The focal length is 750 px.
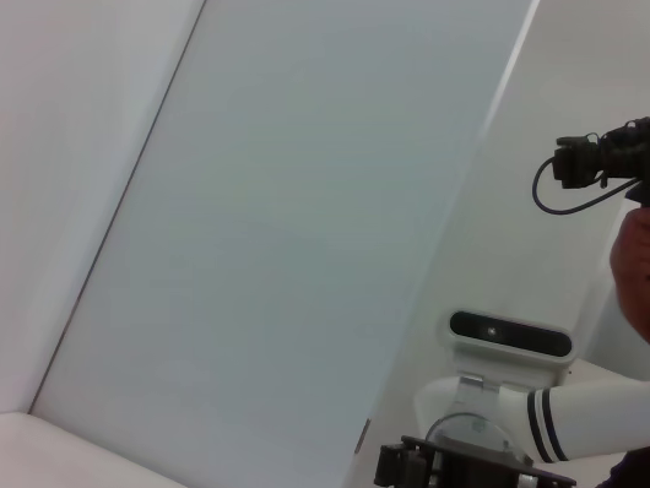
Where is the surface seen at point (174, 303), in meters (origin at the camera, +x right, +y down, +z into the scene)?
(-0.188, 0.075, 0.935)

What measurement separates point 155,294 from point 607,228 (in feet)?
4.380

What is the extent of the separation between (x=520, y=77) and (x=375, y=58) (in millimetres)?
1122

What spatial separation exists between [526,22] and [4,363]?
2.419 feet

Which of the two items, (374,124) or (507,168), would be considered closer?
(374,124)

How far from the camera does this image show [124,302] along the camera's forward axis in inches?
37.13

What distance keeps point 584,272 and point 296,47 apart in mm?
1216

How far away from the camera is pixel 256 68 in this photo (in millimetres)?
953

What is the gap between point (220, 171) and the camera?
0.945 metres

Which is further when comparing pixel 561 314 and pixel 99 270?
pixel 561 314

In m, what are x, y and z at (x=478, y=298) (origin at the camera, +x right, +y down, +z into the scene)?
(0.391, 0.139, 1.905)

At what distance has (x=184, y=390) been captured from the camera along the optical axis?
0.921m

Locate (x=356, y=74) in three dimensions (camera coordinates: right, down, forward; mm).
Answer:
(39, -212, 935)

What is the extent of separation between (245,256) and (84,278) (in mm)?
207

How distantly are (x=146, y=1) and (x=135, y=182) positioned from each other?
22.7cm

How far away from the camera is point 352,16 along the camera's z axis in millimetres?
943

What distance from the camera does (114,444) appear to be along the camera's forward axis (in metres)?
0.923

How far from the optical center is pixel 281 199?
3.056 ft

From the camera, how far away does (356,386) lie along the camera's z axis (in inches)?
35.45

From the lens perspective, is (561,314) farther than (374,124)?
Yes

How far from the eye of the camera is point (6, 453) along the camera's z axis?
774 millimetres
